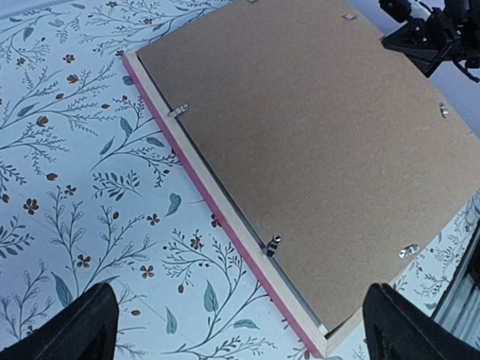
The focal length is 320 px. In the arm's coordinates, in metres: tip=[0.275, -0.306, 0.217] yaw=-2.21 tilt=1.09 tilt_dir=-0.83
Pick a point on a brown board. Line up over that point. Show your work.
Brown board: at (323, 132)
Going straight down, the gripper lands at: (165, 324)
Error right in the image ≈ 0.144 m
Error up in the image ≈ 0.197 m
Image right, in the arm's axes = (cos(yaw), sin(yaw)) = (cos(-2.21), sin(-2.21)) = (-0.597, -0.803)
Image up, in the arm's axes = (-sin(yaw), cos(yaw)) = (0.803, -0.597)
Move = error right × image right + error up × image up = 0.144 × (-0.597, -0.803) + 0.197 × (0.803, -0.597) = (0.072, -0.233) m
New position = tip + move = (0.275, -0.306) + (0.072, -0.233) = (0.347, -0.539) m
Distance to move = √(0.072² + (-0.233)²) = 0.244 m
Lined up to begin with (within 0.02 m)? 0.244 ≥ 0.02, so no
